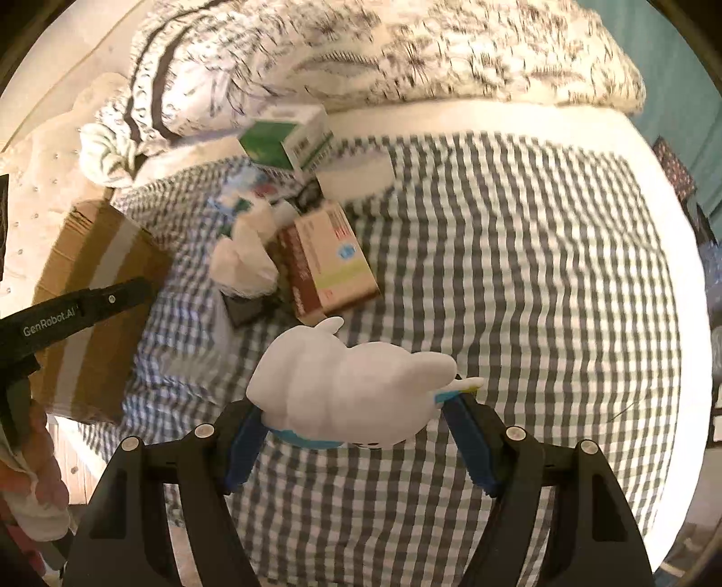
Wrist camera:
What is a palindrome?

A palindrome is a word or phrase that reads the same forwards and backwards, such as "level".

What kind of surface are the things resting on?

A black-and-white checked cloth

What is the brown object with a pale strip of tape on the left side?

A cardboard box

Which is closest to the camera between pixel column 358, row 213 and pixel column 557, row 398?

pixel column 557, row 398

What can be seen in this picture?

A white plush toy held by a gripper, several small boxes, a larger brown box, a checked cloth, a patterned pillow or cushion, and part of someone's hand.

